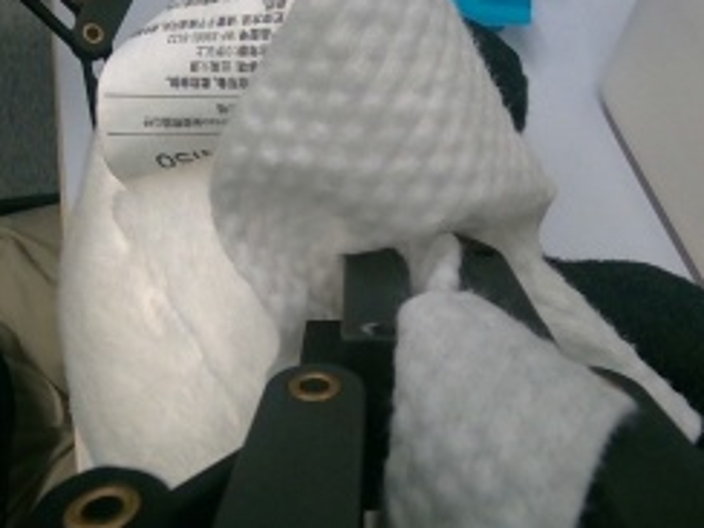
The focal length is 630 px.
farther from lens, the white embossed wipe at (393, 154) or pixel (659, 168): Pixel (659, 168)
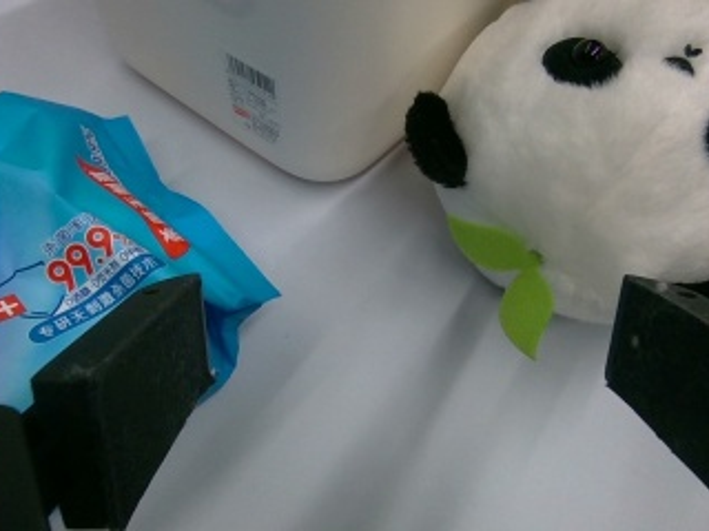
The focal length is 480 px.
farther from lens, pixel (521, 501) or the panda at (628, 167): Pixel (521, 501)
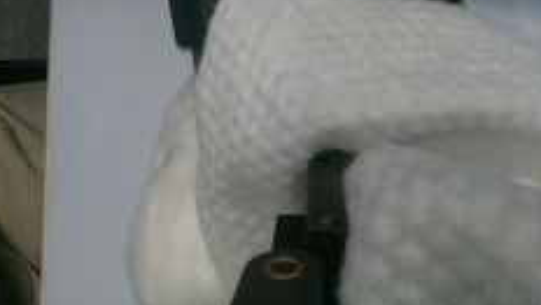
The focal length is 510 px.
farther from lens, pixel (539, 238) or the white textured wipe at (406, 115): The white textured wipe at (406, 115)
